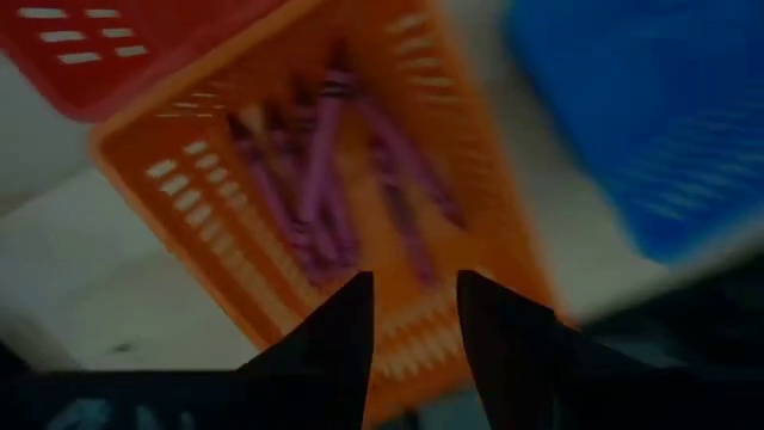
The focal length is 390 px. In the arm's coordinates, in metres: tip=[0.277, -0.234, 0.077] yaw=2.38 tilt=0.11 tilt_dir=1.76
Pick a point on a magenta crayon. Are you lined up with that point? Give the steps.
Magenta crayon: at (386, 169)
Where the gripper would land: (391, 191)
Gap right in the picture ≈ -0.003 m
Gap up in the picture ≈ 0.011 m
Picture right, in the arm's axes = (cos(yaw), sin(yaw)) = (cos(2.38), sin(2.38)) = (-0.724, 0.690)
Picture up, in the arm's axes = (-sin(yaw), cos(yaw)) = (-0.690, -0.724)
Move = gap right * picture right + gap up * picture up = -0.003 * (-0.724, 0.690) + 0.011 * (-0.690, -0.724) = (-0.005, -0.010) m
New position = tip + move = (0.277, -0.234) + (-0.005, -0.010) = (0.272, -0.244) m
Distance to move = sqrt((-0.005)^2 + (-0.010)^2) = 0.011 m
Lined up (within 0.02 m)? 0.011 < 0.02, so yes
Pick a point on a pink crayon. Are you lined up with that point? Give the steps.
Pink crayon: at (251, 153)
Where the gripper would land: (391, 191)
Gap right in the picture ≈ -0.062 m
Gap up in the picture ≈ 0.020 m
Picture right, in the arm's axes = (cos(yaw), sin(yaw)) = (cos(2.38), sin(2.38)) = (-0.724, 0.690)
Picture up, in the arm's axes = (-sin(yaw), cos(yaw)) = (-0.690, -0.724)
Move = gap right * picture right + gap up * picture up = -0.062 * (-0.724, 0.690) + 0.020 * (-0.690, -0.724) = (0.031, -0.057) m
New position = tip + move = (0.277, -0.234) + (0.031, -0.057) = (0.308, -0.291) m
Distance to move = sqrt(0.031^2 + (-0.057)^2) = 0.065 m
Lined up (within 0.02 m)? 0.065 >= 0.02, so no
